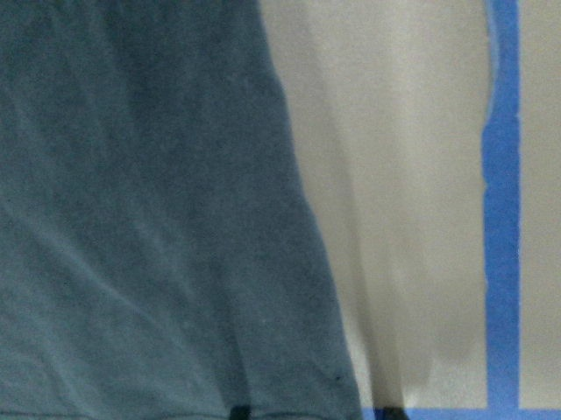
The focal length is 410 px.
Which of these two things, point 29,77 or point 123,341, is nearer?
point 29,77

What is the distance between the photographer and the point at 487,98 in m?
0.109

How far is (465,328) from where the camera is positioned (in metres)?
0.131

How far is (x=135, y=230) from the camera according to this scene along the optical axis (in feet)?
0.466

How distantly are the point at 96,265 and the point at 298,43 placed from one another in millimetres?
106

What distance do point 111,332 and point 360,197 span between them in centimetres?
11.0

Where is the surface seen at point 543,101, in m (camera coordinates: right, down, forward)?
(0.069, -0.028, 0.107)

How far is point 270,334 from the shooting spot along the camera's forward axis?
143 mm

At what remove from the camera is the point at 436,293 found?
129mm

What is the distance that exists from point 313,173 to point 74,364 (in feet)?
0.420

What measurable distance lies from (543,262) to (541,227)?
0.011 metres

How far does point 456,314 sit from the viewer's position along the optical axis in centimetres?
13.0

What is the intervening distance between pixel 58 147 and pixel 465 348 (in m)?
0.152

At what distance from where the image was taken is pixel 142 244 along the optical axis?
14.3 centimetres

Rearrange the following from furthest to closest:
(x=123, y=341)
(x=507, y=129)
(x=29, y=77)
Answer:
(x=123, y=341), (x=29, y=77), (x=507, y=129)

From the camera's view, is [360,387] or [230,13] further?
[360,387]

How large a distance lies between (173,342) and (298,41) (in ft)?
0.378

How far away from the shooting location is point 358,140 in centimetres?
12.0

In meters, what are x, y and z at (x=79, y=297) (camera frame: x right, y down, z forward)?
(-0.078, 0.035, 0.156)

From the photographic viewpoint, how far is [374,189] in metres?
0.123

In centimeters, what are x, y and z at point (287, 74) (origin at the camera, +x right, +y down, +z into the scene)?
(0.2, -3.9, 11.9)

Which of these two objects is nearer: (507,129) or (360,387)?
(507,129)

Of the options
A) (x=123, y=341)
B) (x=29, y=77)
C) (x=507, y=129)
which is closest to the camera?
(x=507, y=129)
